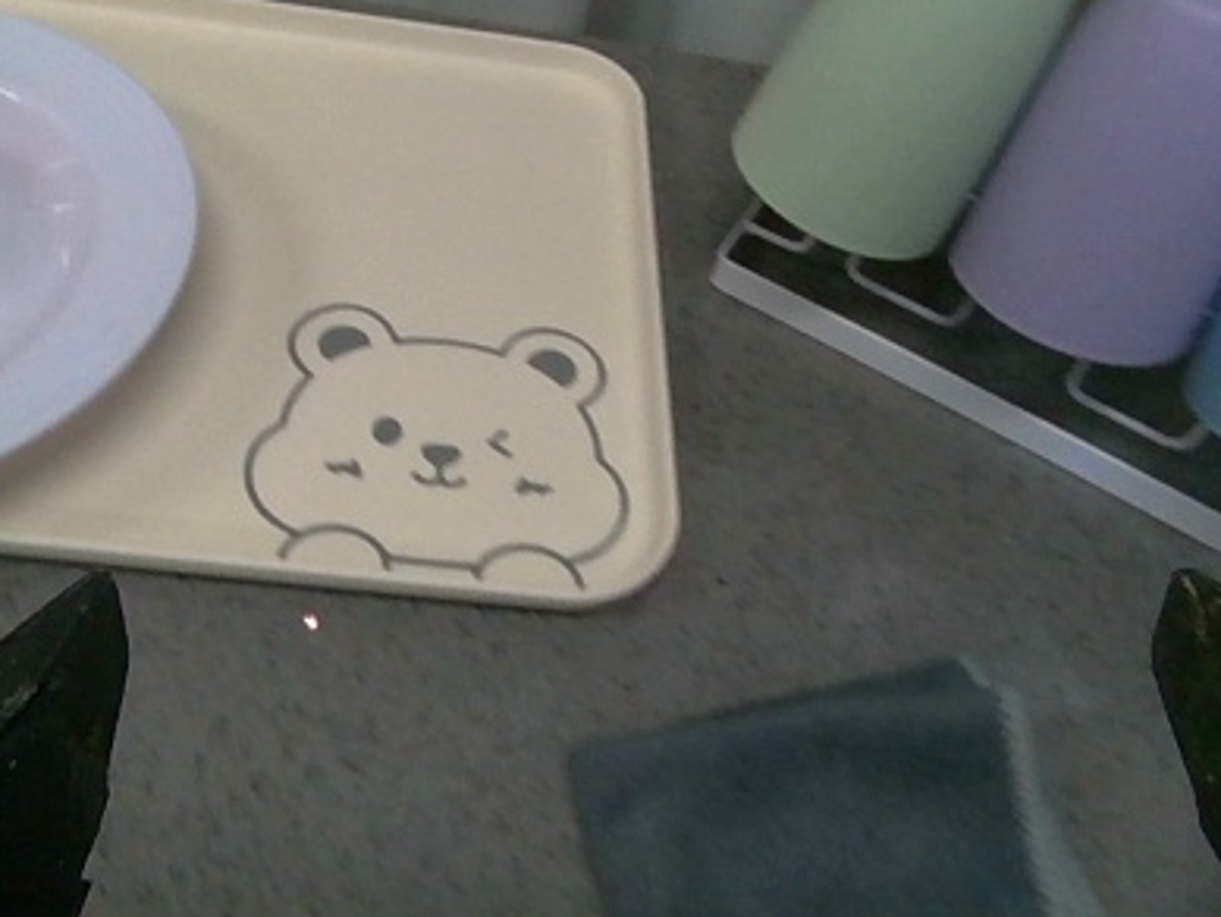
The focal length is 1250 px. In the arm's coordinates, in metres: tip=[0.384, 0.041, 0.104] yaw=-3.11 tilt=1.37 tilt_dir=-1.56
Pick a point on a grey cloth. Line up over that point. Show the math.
Grey cloth: at (839, 874)
Going straight down, the gripper lands: below the image
Offset right in the image: about 0.097 m
Offset up in the image: about 0.077 m
Image right, in the arm's axes = (cos(yaw), sin(yaw)) = (cos(-3.11), sin(-3.11)) = (-1.000, -0.032)
Image up, in the arm's axes = (-sin(yaw), cos(yaw)) = (0.032, -1.000)
Move = offset right * image right + offset up * image up = 0.097 * (-1.000, -0.032) + 0.077 * (0.032, -1.000) = (-0.095, -0.080) m
New position = tip + move = (0.384, 0.041) + (-0.095, -0.080) = (0.289, -0.039) m
Length of the move = sqrt((-0.095)^2 + (-0.080)^2) = 0.124 m
Lined up before moving (within 0.02 m)? 0.124 >= 0.02, so no
